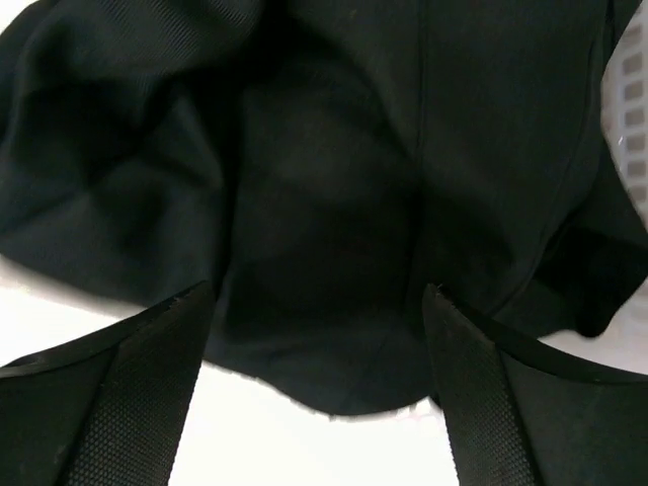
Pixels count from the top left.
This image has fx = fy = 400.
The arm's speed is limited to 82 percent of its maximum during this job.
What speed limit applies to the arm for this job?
82 percent of maximum
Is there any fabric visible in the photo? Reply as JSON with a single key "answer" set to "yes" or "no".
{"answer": "yes"}
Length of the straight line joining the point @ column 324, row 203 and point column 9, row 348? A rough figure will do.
250 millimeters
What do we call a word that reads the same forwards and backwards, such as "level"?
It is called a palindrome.
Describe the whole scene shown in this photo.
A crumpled black piece of cloth, apparently a garment, lies on a white surface and fills most of the view. Two dark, textured gripper fingers reach in from the bottom corners. Part of a white, holed object shows at the right edge.
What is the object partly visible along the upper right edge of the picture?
It is a white item with rows of holes, which looks like part of a plastic basket.
